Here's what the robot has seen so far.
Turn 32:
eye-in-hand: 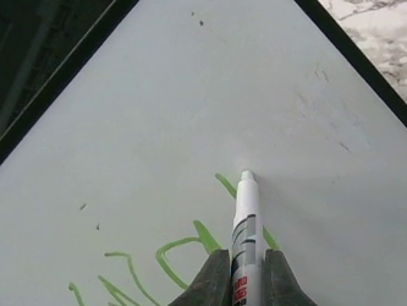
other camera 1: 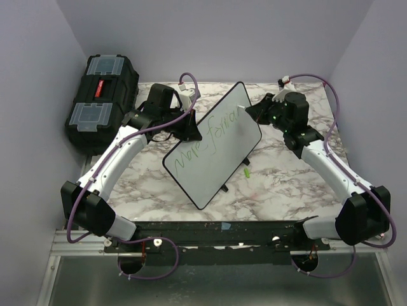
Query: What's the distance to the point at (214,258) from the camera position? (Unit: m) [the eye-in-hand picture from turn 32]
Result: 0.13 meters.
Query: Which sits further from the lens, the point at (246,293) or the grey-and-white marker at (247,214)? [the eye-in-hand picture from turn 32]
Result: The grey-and-white marker at (247,214).
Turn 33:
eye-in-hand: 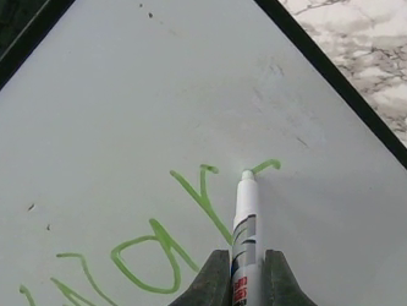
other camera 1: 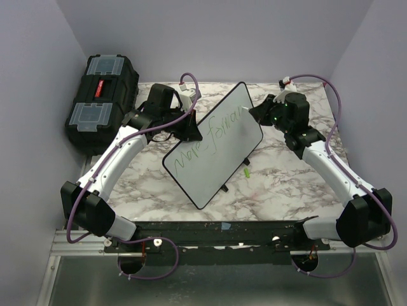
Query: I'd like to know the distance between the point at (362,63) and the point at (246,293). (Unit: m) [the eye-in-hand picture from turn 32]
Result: 0.10 meters.
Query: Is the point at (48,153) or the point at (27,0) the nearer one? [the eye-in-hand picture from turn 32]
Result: The point at (48,153).
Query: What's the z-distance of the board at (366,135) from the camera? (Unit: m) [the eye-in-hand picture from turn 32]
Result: 0.17 meters.
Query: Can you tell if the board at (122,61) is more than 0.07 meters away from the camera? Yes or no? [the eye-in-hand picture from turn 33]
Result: Yes.
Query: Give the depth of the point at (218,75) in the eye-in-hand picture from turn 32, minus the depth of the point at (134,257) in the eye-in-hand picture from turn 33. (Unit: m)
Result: -0.04 meters.
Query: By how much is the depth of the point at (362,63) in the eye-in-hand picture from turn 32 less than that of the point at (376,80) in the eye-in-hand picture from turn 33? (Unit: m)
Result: 0.26 meters.
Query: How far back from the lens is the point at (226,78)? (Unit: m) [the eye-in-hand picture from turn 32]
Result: 0.17 meters.
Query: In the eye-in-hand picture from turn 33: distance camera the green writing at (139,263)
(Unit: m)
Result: 0.21 meters.
